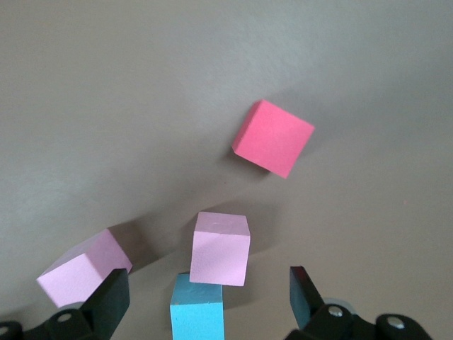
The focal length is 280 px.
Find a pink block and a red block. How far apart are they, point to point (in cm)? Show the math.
Pink block: pixel (220, 248), depth ≈ 28.8 cm
Red block: pixel (272, 138), depth ≈ 27.0 cm
Gap in the image plane ≈ 12.5 cm
Depth gap = 28.8 − 27.0 = 1.8 cm
Total distance = √(gap in the image plane² + depth gap²) = √(12.5² + 1.8²) = 12.6 cm
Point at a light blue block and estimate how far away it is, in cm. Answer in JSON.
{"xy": [197, 312], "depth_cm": 30.3}
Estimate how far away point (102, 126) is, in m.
0.318
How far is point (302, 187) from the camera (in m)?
0.340
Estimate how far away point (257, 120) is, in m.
0.266
